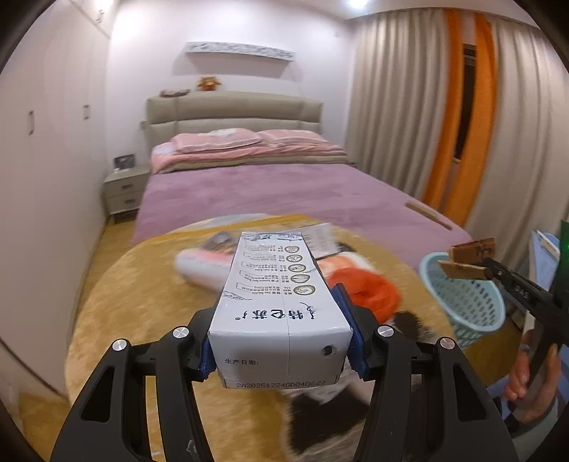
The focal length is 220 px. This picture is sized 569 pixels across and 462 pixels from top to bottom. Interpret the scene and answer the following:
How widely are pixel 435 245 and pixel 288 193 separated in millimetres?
798

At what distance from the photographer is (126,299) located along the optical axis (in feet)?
0.822

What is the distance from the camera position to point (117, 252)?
132.5cm

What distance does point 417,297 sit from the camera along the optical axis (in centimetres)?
30.8

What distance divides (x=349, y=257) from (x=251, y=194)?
2.792 feet

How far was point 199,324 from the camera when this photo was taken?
0.083 metres

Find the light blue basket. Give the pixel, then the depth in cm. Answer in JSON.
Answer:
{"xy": [466, 302], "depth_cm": 43.4}

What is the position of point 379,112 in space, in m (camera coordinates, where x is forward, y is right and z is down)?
(2.020, 1.069, -1.391)

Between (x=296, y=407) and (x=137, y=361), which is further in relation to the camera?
(x=296, y=407)

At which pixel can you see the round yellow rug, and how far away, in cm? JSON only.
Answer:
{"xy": [142, 313], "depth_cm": 23.9}

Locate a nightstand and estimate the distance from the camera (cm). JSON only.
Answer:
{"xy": [123, 188], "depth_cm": 157.8}

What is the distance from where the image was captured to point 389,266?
37.2cm

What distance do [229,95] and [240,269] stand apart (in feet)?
7.296

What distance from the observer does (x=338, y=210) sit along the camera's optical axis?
1025 millimetres

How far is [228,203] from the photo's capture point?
97.7 centimetres

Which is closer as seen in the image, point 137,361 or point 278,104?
point 137,361

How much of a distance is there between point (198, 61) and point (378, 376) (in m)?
2.488

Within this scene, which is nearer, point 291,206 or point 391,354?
point 391,354

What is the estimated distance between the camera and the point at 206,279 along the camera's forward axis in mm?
256

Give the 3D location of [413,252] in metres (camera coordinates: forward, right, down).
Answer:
(0.774, 0.522, 0.070)
